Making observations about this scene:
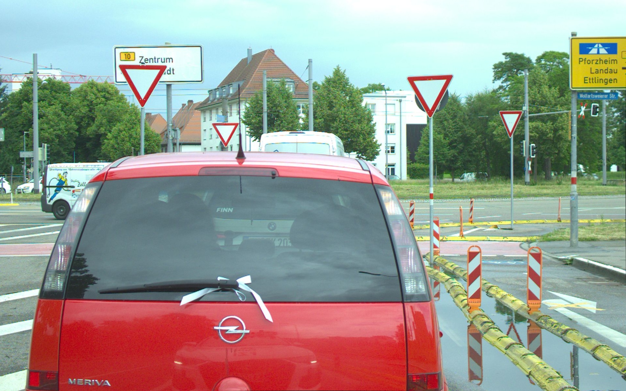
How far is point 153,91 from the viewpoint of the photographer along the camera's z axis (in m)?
19.0

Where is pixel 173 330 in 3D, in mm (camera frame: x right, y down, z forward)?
(-485, 488, 3937)

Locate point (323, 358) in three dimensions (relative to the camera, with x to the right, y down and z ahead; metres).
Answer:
(0.04, 0.58, 3.92)

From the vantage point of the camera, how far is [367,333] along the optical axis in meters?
3.97

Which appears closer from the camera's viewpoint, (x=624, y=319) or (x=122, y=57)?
(x=624, y=319)

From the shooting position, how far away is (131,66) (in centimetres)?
1906

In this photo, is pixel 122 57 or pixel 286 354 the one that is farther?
pixel 122 57

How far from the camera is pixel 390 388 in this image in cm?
398

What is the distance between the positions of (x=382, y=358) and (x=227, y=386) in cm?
56

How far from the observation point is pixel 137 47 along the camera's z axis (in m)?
23.1

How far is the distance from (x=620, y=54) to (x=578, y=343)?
14.2 meters

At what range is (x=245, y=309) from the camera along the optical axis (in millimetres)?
3995

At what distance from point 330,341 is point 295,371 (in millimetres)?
165

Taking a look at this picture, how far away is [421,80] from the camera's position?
19.2m

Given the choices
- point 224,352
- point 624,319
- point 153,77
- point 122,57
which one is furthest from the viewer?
point 122,57

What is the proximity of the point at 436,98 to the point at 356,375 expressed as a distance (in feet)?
50.9

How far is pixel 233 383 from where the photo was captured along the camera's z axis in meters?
3.89

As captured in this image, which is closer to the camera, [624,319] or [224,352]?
[224,352]

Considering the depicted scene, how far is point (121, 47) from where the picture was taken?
22.8 m

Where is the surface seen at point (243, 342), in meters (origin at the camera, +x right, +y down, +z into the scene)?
(-0.24, 0.53, 3.92)

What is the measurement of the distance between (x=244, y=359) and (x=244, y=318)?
144 mm

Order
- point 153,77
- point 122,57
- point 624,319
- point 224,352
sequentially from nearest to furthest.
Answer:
1. point 224,352
2. point 624,319
3. point 153,77
4. point 122,57

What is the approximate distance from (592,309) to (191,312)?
10.2 metres
